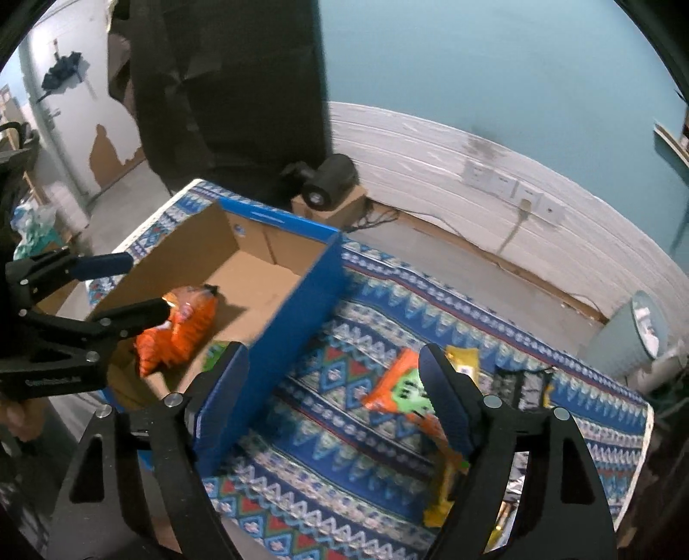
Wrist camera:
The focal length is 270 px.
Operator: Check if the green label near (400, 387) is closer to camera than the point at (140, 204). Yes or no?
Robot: Yes
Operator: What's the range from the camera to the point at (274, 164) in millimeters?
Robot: 775
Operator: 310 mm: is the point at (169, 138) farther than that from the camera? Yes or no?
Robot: Yes
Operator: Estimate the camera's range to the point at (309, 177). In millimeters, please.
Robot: 844
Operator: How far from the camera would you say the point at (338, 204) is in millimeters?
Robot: 894
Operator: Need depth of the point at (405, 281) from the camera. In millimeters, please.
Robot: 351
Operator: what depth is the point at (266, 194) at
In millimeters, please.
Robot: 820
